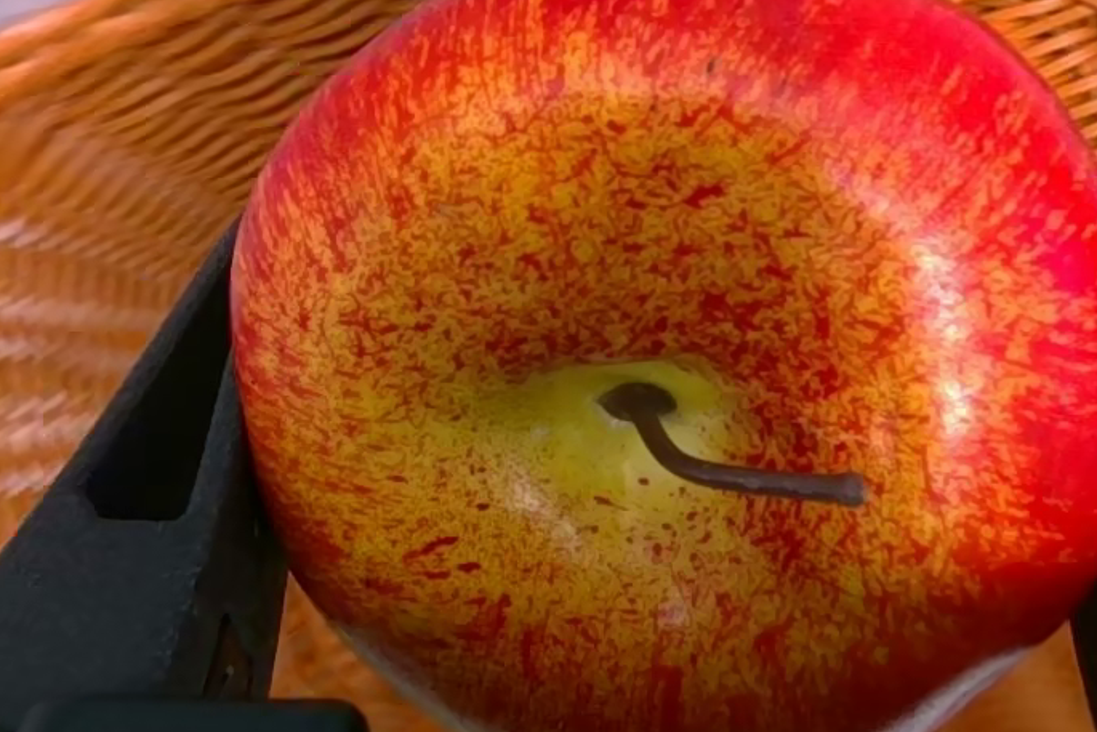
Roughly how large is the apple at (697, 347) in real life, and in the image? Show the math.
True size: about 6.7 cm
Endpoints: (340, 630), (1039, 79)
Size in pixels = sqrt((1039 - 340)^2 + (630 - 79)^2) = 890 px
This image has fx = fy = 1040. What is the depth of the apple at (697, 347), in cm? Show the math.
Depth = focal length * true size / size in pixels = 1040 * 6.7 / 890 = 7.8 cm
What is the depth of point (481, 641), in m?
0.077
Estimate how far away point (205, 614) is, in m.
0.072
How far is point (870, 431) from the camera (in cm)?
7.1
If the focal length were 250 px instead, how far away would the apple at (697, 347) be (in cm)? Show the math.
Depth = focal length * true size / size in pixels = 250 * 6.7 / 890 = 1.9 cm
